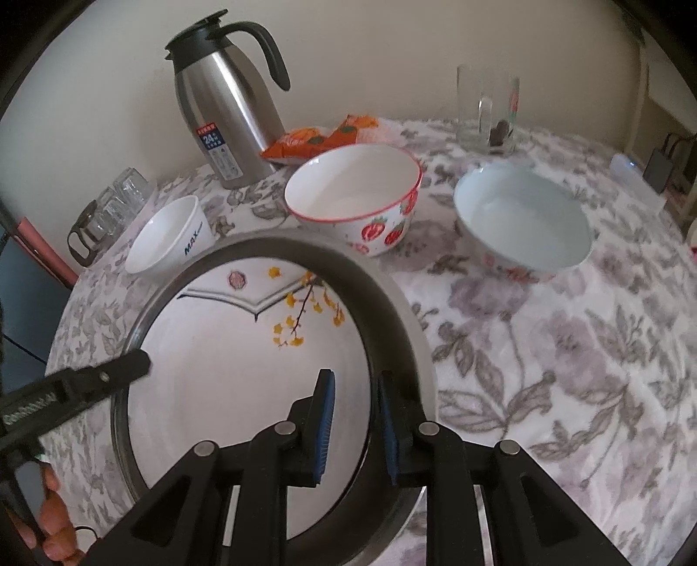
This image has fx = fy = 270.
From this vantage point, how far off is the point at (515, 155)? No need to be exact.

26 cm

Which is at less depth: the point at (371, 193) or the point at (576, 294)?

the point at (576, 294)

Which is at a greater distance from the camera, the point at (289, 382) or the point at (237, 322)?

the point at (237, 322)

